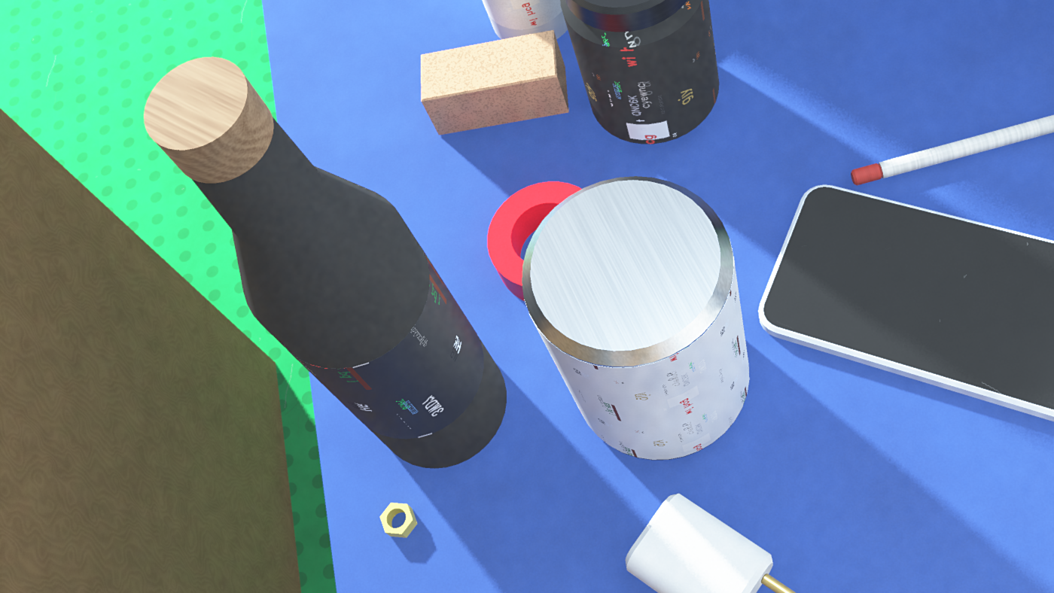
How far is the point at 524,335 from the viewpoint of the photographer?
1.700 ft

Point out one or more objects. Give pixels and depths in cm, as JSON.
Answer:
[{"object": "bottle", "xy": [332, 272], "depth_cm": 36.2}, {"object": "can", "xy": [641, 314], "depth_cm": 38.8}]

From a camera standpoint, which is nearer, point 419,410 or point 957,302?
point 419,410

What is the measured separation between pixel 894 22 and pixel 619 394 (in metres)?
0.255

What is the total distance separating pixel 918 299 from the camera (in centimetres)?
47.6

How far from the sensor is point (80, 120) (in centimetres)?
146.7

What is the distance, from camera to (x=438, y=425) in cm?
45.9

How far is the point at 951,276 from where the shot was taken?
1.565ft

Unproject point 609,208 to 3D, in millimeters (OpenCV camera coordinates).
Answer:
(29, -31, 409)

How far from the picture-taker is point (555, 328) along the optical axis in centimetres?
39.3

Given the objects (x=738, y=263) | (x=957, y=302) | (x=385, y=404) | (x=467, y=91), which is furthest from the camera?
(x=467, y=91)

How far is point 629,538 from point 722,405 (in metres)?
0.068

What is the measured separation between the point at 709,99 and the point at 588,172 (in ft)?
0.215

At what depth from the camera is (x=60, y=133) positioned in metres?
1.464

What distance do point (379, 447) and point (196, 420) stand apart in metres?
0.543

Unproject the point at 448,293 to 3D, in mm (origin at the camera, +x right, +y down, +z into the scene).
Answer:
(-29, -1, 433)

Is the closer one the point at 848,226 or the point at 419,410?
the point at 419,410

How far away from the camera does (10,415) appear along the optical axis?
72.9cm
